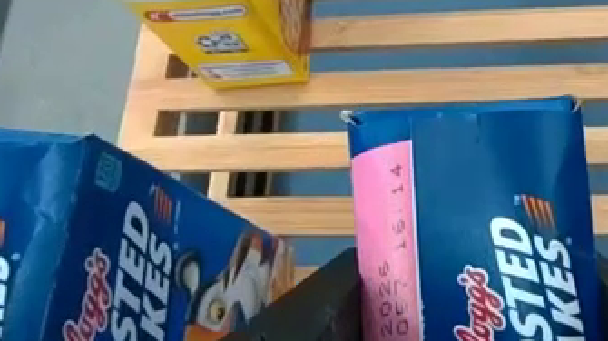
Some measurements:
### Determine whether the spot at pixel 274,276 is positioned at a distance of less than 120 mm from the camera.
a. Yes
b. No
b

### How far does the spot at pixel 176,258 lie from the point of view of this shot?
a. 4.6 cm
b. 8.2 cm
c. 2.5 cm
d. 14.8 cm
d

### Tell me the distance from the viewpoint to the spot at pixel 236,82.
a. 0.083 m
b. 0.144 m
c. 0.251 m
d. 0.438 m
c

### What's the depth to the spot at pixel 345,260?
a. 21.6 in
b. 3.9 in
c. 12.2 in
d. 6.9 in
b

